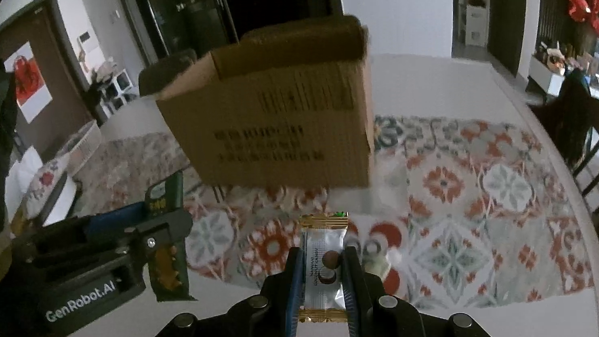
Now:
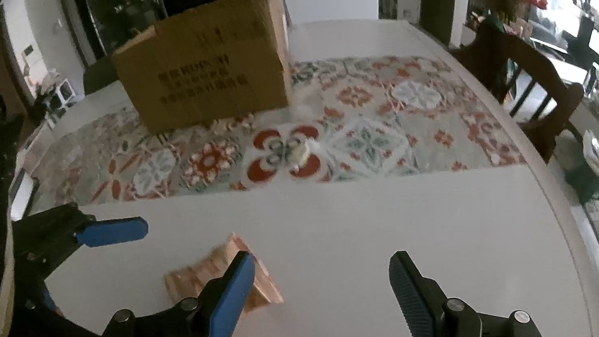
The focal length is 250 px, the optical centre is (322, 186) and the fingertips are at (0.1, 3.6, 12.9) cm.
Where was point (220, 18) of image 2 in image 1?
[297, 82]
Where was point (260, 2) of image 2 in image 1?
[351, 66]
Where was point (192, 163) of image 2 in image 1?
[253, 244]
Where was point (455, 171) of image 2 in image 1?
[530, 302]
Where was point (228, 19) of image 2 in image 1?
[306, 85]
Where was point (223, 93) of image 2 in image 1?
[294, 165]
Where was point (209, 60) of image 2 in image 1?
[279, 128]
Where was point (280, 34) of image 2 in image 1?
[369, 101]
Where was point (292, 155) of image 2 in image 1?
[373, 271]
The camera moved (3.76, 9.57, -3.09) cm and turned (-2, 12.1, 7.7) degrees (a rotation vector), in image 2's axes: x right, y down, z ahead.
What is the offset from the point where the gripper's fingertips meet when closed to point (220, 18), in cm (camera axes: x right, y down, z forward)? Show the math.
In image 1: (297, 82)
Lens distortion: too large to triangulate
Depth by eye: about 20.7 cm
Right of the camera: about -10.9 cm
Down from the camera: about -18.2 cm
From the fingertips = (right, down, depth) - fingertips = (-10.9, -18.2, 20.7) - (0.1, 3.6, 12.9) = (-11.0, -21.8, 7.8) cm
Is that point where the fingertips would close? no
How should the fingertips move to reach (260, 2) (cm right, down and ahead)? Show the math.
In image 1: (351, 66)
Lens distortion: too large to triangulate
Depth by eye: about 20.2 cm
Right of the camera: about -6.4 cm
Down from the camera: about -19.3 cm
From the fingertips = (right, down, depth) - fingertips = (-6.4, -19.3, 20.2) - (0.1, 3.6, 12.9) = (-6.5, -22.9, 7.3) cm
Is that point where the fingertips would close? no
